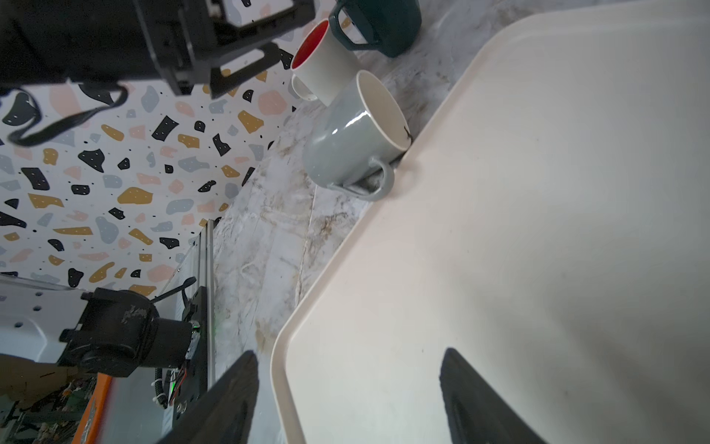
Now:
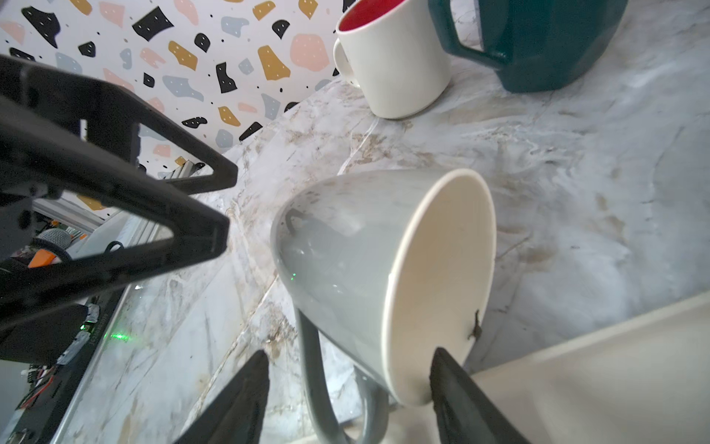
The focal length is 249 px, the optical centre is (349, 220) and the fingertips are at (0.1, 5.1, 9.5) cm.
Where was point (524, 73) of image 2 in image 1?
[392, 45]
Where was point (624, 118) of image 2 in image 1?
[437, 41]
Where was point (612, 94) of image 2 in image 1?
[431, 35]
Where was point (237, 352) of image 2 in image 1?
[308, 249]
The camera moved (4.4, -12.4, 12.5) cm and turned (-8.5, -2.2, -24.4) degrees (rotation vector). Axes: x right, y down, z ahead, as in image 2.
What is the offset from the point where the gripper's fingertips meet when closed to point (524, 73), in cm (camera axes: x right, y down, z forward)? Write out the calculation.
In image 1: (392, 45)
Lens distortion: small, but non-square pixels can throw off triangulation
Estimated depth ≈ 16.4 cm
Right of the camera ≈ 11.6 cm
Down from the camera ≈ -9.1 cm
Offset = (right, down, depth) − fingertips = (11.6, -9.1, 16.4) − (0.1, 5.1, 9.5) = (11.5, -14.2, 6.9) cm
Between the fingers? no
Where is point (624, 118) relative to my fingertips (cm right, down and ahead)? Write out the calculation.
In image 1: (437, 41)
Lens distortion: small, but non-square pixels can throw off triangulation
Estimated depth ≈ 13.9 cm
Right of the camera ≈ 15.4 cm
Down from the camera ≈ -5.3 cm
Offset = (right, down, depth) − fingertips = (15.4, -5.3, 13.9) − (0.1, 5.1, 9.5) = (15.3, -10.4, 4.4) cm
Between the fingers? no
